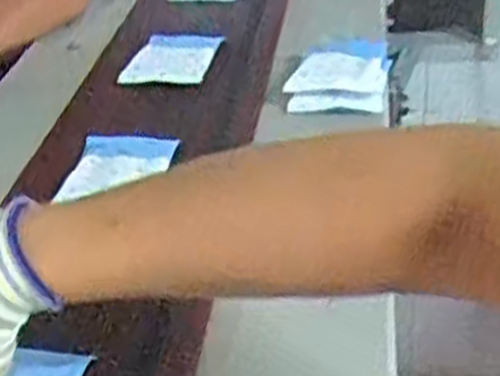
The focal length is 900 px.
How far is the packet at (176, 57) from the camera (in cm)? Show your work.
Endpoints: (116, 82), (223, 38)
Real size ≈ 12.2 cm
Size in the image = √((223 - 116)² + (82 - 38)²) = 116 px
Depth = focal length × real size / size in the image = 900 × 12.2 / 116 = 94.7 cm
